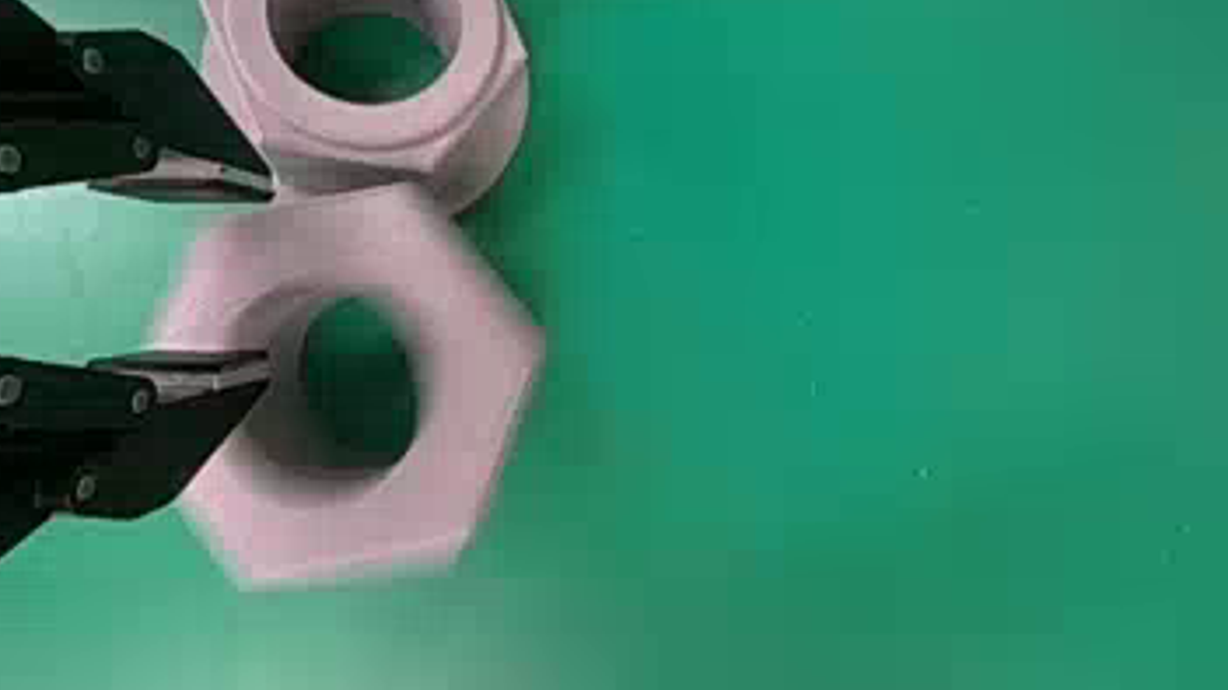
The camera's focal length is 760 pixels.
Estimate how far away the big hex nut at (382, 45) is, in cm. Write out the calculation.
Actual size ≈ 8.2 cm
Edge pixels: (211, 30), (525, 58)
Size in the image = √((525 - 211)² + (58 - 30)²) = 315 px
Depth = focal length × actual size / size in the image = 760 × 8.2 / 315 = 19.8 cm
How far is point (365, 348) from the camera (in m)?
0.266
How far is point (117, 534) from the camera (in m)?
0.240
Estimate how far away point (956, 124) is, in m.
0.300
